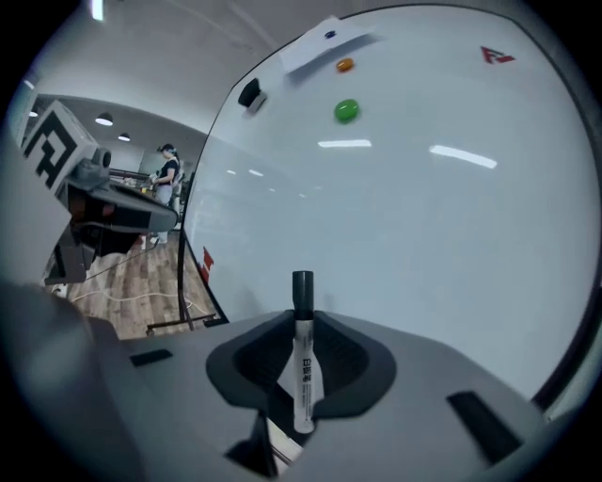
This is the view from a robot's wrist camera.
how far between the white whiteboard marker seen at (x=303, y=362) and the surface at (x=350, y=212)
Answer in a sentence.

The segment joining the white whiteboard marker seen at (x=303, y=362) and the surface at (x=350, y=212) has a length of 14.0 cm.

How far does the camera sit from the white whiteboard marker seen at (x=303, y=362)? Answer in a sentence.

The distance between the lens and the white whiteboard marker seen at (x=303, y=362) is 9.8 cm.

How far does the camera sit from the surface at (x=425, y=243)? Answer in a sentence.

The depth of the surface at (x=425, y=243) is 9.1 cm.

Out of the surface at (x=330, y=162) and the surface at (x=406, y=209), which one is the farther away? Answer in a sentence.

Between the surface at (x=330, y=162) and the surface at (x=406, y=209), the one lying at greater depth is the surface at (x=330, y=162).

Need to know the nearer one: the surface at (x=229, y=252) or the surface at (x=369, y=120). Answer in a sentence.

Between the surface at (x=229, y=252) and the surface at (x=369, y=120), the one that comes first in depth is the surface at (x=369, y=120).

